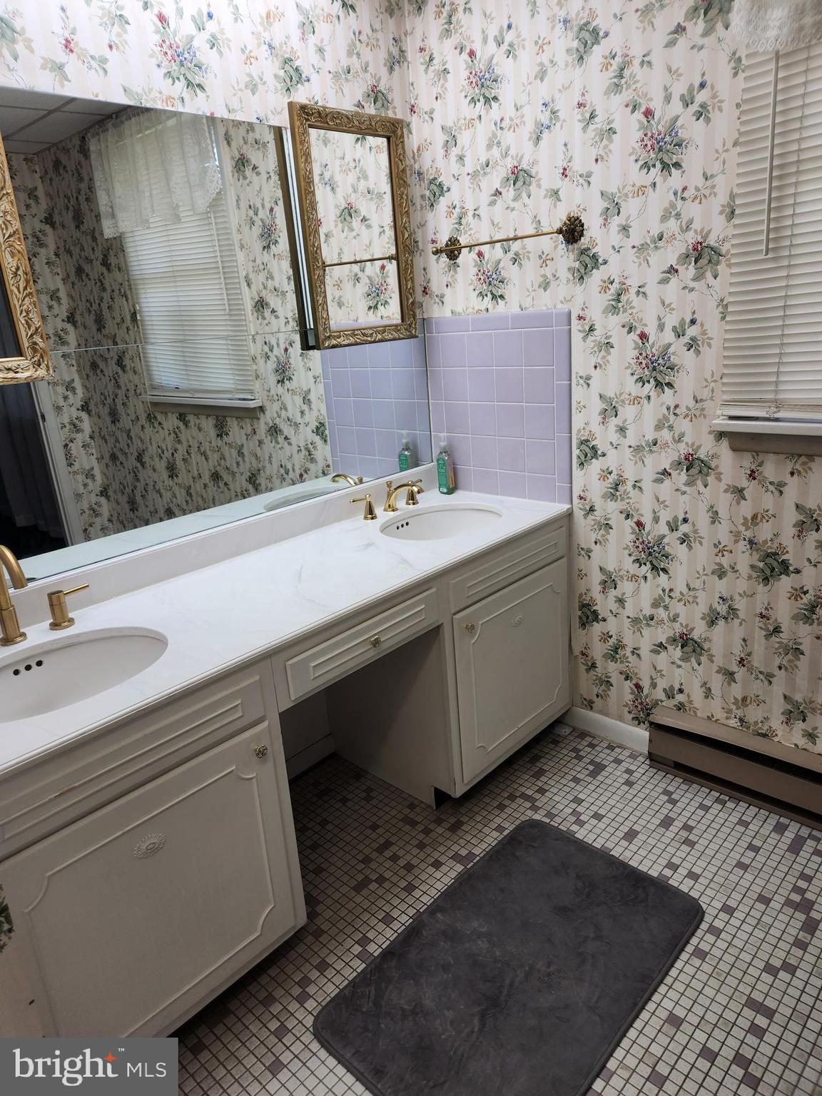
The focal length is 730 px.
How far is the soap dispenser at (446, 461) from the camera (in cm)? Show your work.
Endpoints: (441, 435), (447, 495)
Real size ≈ 20.4 cm
Size in pixels = √((447 - 441)² + (495 - 435)²) = 60 px
Distance from the camera = focal length × real size / size in pixels = 730 × 20.4 / 60 = 248.2 cm
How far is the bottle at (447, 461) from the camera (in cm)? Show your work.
Endpoints: (443, 435), (448, 494)
Real size ≈ 20.4 cm
Size in pixels = √((448 - 443)² + (494 - 435)²) = 59 px
Distance from the camera = focal length × real size / size in pixels = 730 × 20.4 / 59 = 252.4 cm
